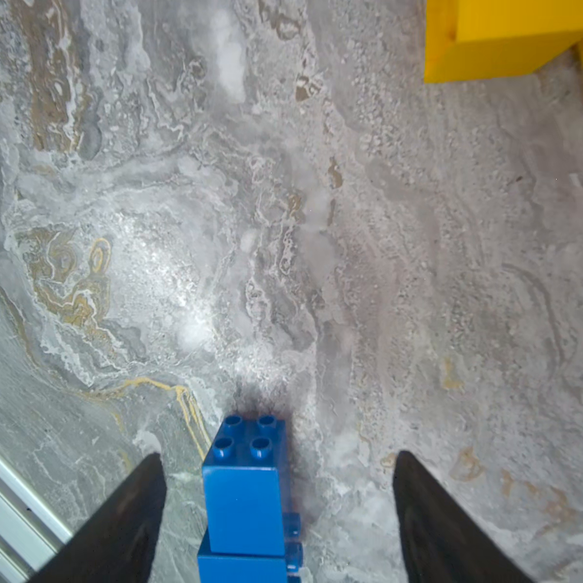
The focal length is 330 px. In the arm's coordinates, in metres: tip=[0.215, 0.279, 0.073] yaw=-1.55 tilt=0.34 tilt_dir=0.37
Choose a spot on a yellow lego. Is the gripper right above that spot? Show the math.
Yellow lego: pixel (488, 39)
Where the gripper would land: (288, 378)
Offset right in the picture ≈ 0.061 m
Offset up in the picture ≈ 0.116 m
Picture right, in the arm's axes = (cos(yaw), sin(yaw)) = (cos(-1.55), sin(-1.55)) = (0.021, -1.000)
Picture up, in the arm's axes = (-sin(yaw), cos(yaw)) = (1.000, 0.021)
Move = offset right * picture right + offset up * picture up = 0.061 * (0.021, -1.000) + 0.116 * (1.000, 0.021) = (0.117, -0.059) m
Goal = tip + move = (0.215, 0.279) + (0.117, -0.059) = (0.332, 0.220) m
Distance to move = sqrt(0.117^2 + (-0.059)^2) = 0.131 m
Lined up (within 0.02 m)? 0.131 >= 0.02, so no
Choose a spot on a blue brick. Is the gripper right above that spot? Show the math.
Blue brick: pixel (246, 474)
Where the gripper would land: (288, 378)
Offset right in the picture ≈ -0.016 m
Offset up in the picture ≈ -0.027 m
Picture right, in the arm's axes = (cos(yaw), sin(yaw)) = (cos(-1.55), sin(-1.55)) = (0.021, -1.000)
Picture up, in the arm's axes = (-sin(yaw), cos(yaw)) = (1.000, 0.021)
Move = offset right * picture right + offset up * picture up = -0.016 * (0.021, -1.000) + (-0.027) * (1.000, 0.021) = (-0.027, 0.015) m
Goal = tip + move = (0.215, 0.279) + (-0.027, 0.015) = (0.188, 0.294) m
Distance to move = sqrt((-0.027)^2 + 0.015^2) = 0.031 m
Lined up (within 0.02 m)? 0.031 >= 0.02, so no
